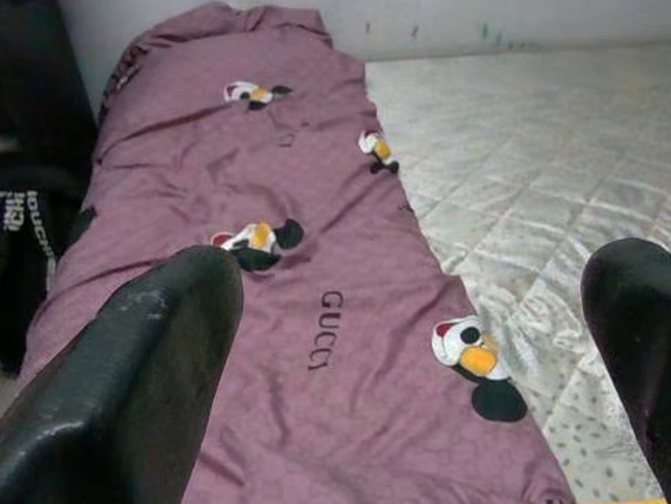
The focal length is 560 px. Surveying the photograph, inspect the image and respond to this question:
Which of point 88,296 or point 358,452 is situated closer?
point 358,452

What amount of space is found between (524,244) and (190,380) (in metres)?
0.71

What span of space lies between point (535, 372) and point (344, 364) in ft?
0.65

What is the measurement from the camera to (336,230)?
0.74 m

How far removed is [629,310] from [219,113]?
3.326ft

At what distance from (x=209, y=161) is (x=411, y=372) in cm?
51.7

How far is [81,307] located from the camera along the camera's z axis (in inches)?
25.98

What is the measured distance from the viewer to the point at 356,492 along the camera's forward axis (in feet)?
1.32

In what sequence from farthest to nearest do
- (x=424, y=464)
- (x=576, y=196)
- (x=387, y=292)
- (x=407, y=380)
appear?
(x=576, y=196) → (x=387, y=292) → (x=407, y=380) → (x=424, y=464)

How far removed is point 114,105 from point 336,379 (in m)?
0.79

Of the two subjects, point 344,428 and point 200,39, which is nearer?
point 344,428

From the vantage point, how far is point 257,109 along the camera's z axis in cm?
104.6

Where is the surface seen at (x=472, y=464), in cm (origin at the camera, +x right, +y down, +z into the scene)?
(11.4, 17.7, 46.3)

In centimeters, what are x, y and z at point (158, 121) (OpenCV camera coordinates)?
(-30.6, -22.7, 99.9)

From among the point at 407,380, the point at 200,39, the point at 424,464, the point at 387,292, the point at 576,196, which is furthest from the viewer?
the point at 200,39

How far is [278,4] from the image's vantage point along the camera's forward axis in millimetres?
1283

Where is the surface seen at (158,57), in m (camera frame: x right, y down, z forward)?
(-0.357, -0.396, 1.161)

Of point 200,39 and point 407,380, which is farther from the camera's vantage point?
point 200,39

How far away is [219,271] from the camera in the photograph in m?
0.10

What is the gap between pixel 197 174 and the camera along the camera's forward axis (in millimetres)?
870

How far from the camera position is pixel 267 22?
4.069 ft

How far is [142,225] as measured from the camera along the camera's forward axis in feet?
2.54
